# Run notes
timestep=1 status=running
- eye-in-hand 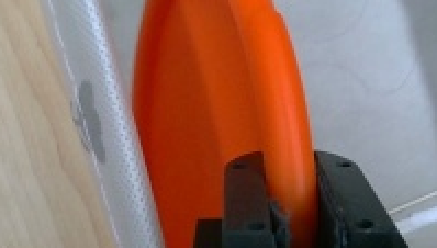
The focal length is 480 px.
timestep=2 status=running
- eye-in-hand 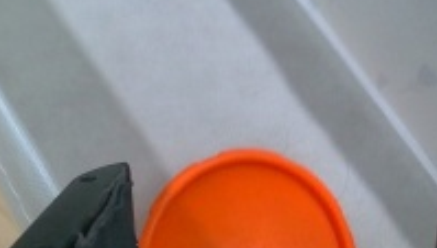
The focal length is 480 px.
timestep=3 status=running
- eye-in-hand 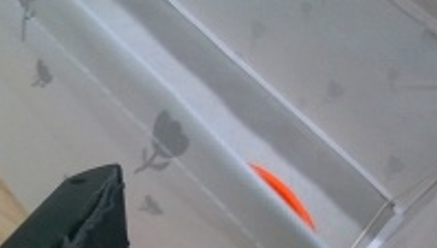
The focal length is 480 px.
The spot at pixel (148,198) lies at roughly 21.5 cm from the camera.
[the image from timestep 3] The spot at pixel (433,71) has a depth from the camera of 39.0 cm.
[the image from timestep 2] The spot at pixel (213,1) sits 39.0 cm from the camera.
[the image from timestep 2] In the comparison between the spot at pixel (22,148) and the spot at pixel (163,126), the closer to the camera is the spot at pixel (22,148).
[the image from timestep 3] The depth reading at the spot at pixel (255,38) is 49.9 cm.
